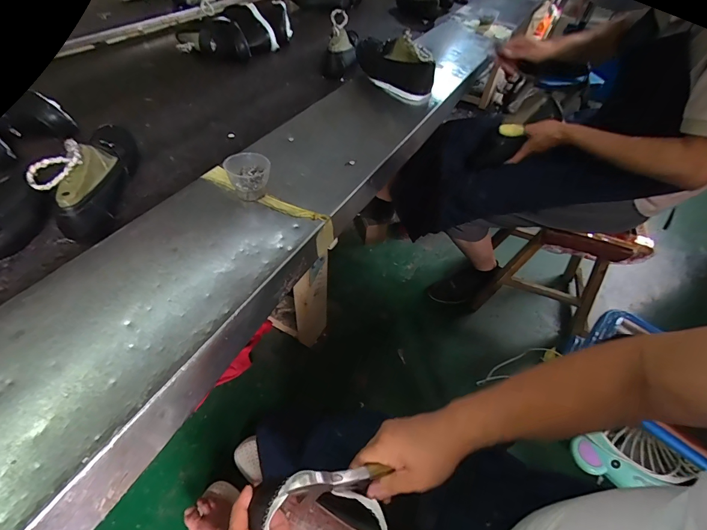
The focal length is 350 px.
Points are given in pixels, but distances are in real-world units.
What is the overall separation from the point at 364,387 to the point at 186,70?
101.4 cm

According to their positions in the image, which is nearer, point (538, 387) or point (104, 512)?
point (104, 512)

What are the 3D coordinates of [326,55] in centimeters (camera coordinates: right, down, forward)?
(-6.9, -54.1, 91.1)

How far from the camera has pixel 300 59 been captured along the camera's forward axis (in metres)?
1.095

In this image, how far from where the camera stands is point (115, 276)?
1.388 feet

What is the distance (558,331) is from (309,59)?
4.066 feet

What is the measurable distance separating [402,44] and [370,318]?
2.632 ft

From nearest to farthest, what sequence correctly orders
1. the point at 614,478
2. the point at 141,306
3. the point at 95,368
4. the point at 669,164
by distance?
the point at 95,368
the point at 141,306
the point at 614,478
the point at 669,164

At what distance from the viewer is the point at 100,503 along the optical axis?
0.302m

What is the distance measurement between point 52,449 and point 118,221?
33.8 cm

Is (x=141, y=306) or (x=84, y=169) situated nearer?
(x=141, y=306)

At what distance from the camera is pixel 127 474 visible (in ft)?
1.042

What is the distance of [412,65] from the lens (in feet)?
2.566

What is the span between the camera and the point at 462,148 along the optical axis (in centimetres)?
91.3

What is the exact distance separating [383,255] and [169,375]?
111.8cm

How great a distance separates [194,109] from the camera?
788mm

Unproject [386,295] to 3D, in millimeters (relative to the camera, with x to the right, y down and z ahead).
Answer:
(119, 111, 1285)

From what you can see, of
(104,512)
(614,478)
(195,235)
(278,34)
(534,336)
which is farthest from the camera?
(534,336)

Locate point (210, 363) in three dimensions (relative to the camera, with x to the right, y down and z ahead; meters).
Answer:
(-0.153, 0.105, 0.379)

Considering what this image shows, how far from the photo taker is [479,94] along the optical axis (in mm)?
2271

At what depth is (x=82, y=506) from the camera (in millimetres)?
292

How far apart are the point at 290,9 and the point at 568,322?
63.03 inches
